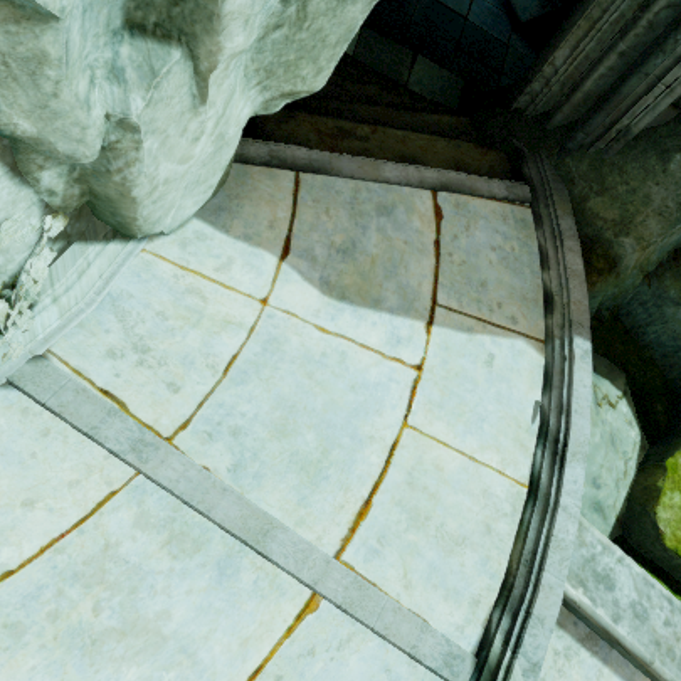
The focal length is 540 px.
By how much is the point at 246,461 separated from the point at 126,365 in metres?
1.06

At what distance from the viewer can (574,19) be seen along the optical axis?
5212 mm

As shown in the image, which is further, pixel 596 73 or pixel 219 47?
pixel 596 73

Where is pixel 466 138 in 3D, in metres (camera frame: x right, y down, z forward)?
(1.57, -2.47, 6.38)

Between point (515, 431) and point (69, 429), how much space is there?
11.4ft

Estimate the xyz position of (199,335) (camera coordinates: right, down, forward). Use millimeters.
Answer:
(-1023, -43, 4203)

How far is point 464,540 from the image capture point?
4204 mm

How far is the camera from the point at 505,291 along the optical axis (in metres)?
5.30

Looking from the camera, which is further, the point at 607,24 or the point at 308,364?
the point at 607,24

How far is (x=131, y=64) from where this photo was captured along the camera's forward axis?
8.72 feet

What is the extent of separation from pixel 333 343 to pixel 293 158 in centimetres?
183

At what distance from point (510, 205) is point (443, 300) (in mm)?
1640

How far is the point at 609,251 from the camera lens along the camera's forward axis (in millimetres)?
5835

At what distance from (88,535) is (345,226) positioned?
3.11 m

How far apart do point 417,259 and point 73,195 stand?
286 centimetres

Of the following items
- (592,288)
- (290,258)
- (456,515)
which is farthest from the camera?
(592,288)

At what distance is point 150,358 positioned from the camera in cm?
404

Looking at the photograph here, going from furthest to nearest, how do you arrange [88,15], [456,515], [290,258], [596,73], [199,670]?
[596,73], [290,258], [456,515], [199,670], [88,15]

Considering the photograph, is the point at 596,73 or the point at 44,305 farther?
the point at 596,73

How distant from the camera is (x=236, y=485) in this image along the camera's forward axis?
3882 mm

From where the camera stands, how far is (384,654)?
3737 mm

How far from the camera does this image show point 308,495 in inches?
157

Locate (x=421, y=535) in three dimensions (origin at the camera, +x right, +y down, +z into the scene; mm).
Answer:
(646, 1501, 4122)
